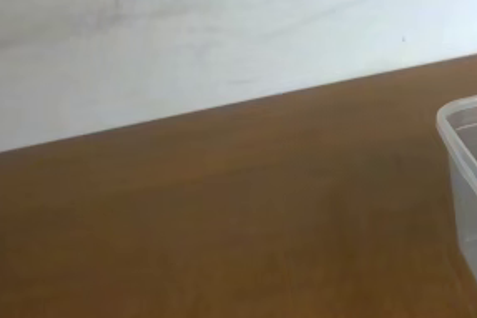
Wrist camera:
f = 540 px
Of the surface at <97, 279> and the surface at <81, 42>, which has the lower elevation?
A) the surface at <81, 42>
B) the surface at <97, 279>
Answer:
B
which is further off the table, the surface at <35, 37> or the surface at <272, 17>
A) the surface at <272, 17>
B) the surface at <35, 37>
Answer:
B
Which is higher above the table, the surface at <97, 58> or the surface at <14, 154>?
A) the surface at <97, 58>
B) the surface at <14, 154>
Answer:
A
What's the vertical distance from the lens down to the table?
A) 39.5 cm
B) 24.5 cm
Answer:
B
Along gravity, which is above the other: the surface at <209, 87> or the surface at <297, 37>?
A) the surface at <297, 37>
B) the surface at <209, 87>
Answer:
A
